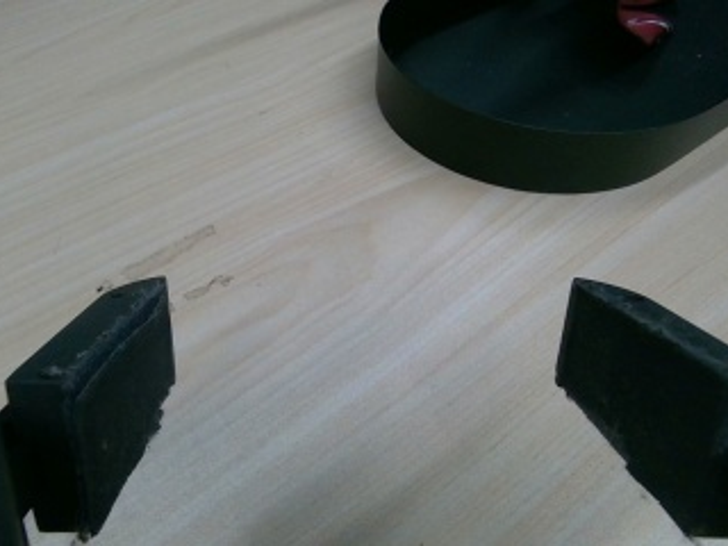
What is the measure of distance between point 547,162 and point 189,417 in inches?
6.37

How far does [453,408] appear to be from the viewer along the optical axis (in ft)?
0.508

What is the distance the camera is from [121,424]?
7.4 cm

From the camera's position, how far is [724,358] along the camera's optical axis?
0.230 ft

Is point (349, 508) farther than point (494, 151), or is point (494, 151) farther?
point (494, 151)

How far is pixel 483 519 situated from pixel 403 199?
0.403 feet

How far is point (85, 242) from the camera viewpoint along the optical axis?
19.4cm

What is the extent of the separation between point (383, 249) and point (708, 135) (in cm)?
15.1

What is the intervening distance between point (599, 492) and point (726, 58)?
0.245 meters

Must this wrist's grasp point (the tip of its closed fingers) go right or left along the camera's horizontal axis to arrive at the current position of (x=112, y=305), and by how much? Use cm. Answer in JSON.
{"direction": "left", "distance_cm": 4.3}

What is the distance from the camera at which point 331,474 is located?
0.467 ft

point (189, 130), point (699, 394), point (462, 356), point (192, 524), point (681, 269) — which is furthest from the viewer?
point (189, 130)

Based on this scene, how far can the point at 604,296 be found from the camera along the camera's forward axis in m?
0.086

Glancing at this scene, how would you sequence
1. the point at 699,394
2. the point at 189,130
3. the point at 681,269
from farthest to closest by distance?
1. the point at 189,130
2. the point at 681,269
3. the point at 699,394

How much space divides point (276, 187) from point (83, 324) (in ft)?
0.478

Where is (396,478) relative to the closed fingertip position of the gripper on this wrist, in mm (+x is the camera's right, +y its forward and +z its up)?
(9, 28, -51)

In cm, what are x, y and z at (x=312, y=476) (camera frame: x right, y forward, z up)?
(-1.5, 14.2, -5.9)

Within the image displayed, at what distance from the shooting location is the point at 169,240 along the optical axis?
0.639 ft

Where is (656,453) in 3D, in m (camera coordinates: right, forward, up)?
(0.043, 0.077, -0.027)

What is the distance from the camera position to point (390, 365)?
164mm

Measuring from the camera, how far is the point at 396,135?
0.768 ft

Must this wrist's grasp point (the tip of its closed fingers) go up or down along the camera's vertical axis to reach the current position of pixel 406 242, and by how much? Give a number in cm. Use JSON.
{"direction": "up", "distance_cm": 2.0}

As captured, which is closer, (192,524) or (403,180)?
(192,524)

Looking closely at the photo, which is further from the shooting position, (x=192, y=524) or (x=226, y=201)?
(x=226, y=201)

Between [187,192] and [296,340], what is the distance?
9.0 cm

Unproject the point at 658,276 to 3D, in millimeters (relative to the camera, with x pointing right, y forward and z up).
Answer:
(106, 186, -1)

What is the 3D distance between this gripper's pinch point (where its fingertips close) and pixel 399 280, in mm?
71
